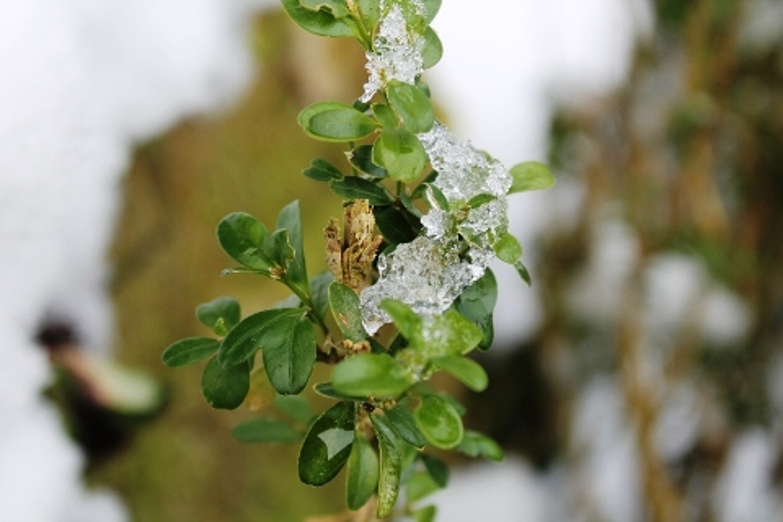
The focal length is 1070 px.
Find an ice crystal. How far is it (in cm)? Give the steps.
Location: (418, 279)
Opposite edges: (361, 305), (473, 261)
Span in the image = sqrt((473 - 361)^2 + (305 - 261)^2) = 120 px
True span ≈ 2.2 cm
Depth = focal length * true span / span in the image = 1070 * 2.2 / 120 = 19.6 cm
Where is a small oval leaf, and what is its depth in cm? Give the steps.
Location: (371, 377)
Opposite edges: (331, 376), (411, 377)
Span in the image = sqrt((411 - 331)^2 + (377 - 376)^2) = 80 px
True span ≈ 1.3 cm
Depth = focal length * true span / span in the image = 1070 * 1.3 / 80 = 17.4 cm
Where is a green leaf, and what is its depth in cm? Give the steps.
Location: (296, 245)
Opposite edges: (289, 203), (300, 292)
Span in the image = sqrt((300 - 289)^2 + (292 - 203)^2) = 90 px
True span ≈ 1.8 cm
Depth = focal length * true span / span in the image = 1070 * 1.8 / 90 = 21.4 cm
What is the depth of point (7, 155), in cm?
27.8
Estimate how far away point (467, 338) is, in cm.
17.8
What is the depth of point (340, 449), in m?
0.191
